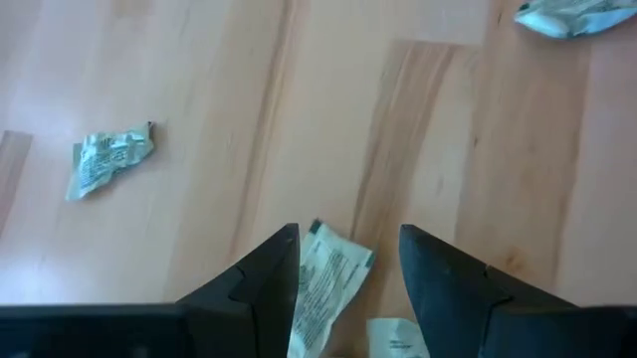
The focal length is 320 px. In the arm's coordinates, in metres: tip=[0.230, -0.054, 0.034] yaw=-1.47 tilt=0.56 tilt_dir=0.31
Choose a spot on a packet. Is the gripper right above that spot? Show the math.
Packet: at (328, 283)
Going straight down, the gripper lands at: (355, 239)
Gap right in the image ≈ -0.012 m
Gap up in the image ≈ -0.019 m
Image right, in the arm's axes = (cos(yaw), sin(yaw)) = (cos(-1.47), sin(-1.47)) = (0.101, -0.995)
Image up, in the arm's axes = (-sin(yaw), cos(yaw)) = (0.995, 0.101)
Move = gap right × image right + gap up × image up = -0.012 × (0.101, -0.995) + (-0.019) × (0.995, 0.101) = (-0.020, 0.010) m
New position = tip + move = (0.230, -0.054) + (-0.020, 0.010) = (0.210, -0.044) m
Distance to move = √((-0.020)² + 0.010²) = 0.022 m
Lined up (within 0.02 m)? 0.022 ≥ 0.02, so no
